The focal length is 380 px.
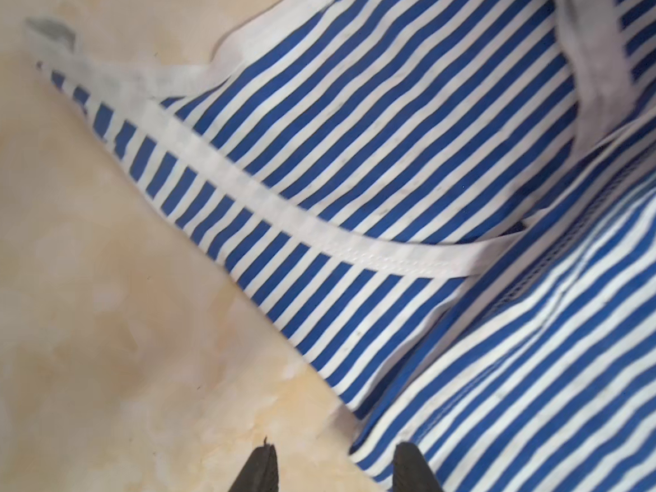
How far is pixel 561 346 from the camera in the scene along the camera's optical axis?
16.2cm

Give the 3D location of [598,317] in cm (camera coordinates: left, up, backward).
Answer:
(-11.7, -2.9, -16.1)

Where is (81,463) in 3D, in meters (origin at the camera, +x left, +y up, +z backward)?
(0.117, -0.097, -0.178)

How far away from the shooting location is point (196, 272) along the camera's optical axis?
0.17 m

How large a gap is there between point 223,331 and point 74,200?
0.299 ft

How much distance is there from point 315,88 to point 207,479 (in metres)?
0.18

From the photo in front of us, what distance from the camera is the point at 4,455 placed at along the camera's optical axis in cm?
18.0

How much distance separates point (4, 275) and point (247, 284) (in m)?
0.12

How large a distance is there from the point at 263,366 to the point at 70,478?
0.11 metres

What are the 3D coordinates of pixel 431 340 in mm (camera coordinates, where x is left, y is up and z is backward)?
(-46, -39, -165)

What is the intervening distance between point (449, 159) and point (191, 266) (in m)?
0.12

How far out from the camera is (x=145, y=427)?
0.18 m

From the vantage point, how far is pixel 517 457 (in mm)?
164

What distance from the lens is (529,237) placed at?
0.16 metres

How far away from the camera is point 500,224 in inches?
6.55

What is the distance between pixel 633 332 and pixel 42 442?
0.28 metres

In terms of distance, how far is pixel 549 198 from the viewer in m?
0.16

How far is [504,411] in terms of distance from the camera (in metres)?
0.16
